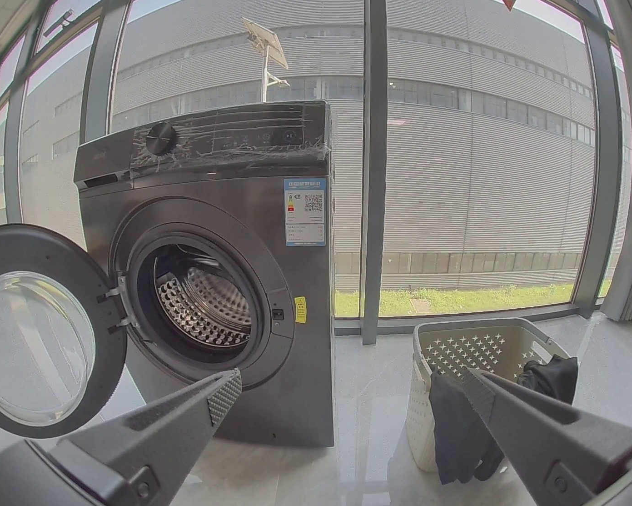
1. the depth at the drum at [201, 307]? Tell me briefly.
The drum at [201, 307] has a depth from the camera of 65.8 cm.
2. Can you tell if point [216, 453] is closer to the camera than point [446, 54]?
yes
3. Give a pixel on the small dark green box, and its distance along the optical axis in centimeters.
I don't see the small dark green box anywhere in the frame.
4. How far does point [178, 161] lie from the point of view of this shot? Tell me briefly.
Looking through the camera, point [178, 161] is about 38.1 cm away.
